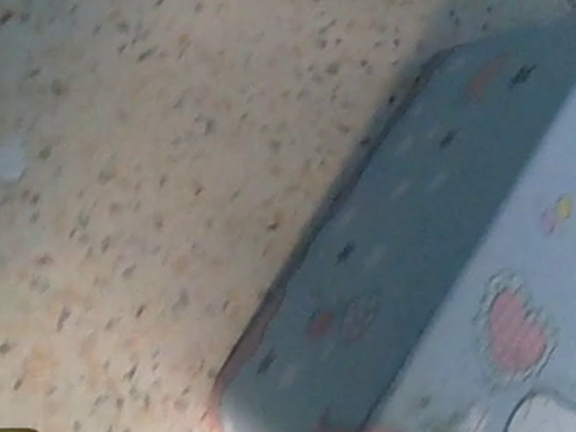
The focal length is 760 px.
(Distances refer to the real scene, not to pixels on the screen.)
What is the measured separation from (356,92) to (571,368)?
9.4cm

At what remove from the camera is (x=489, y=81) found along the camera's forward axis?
166mm

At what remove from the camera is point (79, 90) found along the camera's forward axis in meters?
0.174

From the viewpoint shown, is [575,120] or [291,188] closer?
[575,120]

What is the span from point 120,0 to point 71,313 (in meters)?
0.073

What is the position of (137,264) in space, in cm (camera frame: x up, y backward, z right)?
(-1.1, -18.0, -3.5)

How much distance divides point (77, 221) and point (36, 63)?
3.7 cm

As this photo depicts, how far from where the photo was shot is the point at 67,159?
0.571 feet

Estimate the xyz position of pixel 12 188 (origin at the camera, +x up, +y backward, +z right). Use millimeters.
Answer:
(6, -170, -61)

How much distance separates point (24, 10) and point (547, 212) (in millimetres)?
120

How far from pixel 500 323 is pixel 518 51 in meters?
0.066

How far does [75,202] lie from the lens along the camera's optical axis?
0.573 ft

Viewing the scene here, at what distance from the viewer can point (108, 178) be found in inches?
6.98

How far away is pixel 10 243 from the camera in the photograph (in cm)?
17.0

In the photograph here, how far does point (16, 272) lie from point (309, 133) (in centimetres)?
7.8

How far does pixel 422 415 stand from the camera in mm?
123

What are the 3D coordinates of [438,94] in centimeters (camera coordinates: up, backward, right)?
(3.0, -18.8, 3.7)

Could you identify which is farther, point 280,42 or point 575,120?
point 280,42

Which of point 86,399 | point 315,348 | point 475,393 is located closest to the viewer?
point 475,393

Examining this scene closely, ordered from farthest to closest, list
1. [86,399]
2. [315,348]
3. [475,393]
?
[86,399] → [315,348] → [475,393]

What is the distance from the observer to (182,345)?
0.605ft

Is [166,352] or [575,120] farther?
[166,352]

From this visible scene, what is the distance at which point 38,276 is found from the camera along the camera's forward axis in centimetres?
17.2
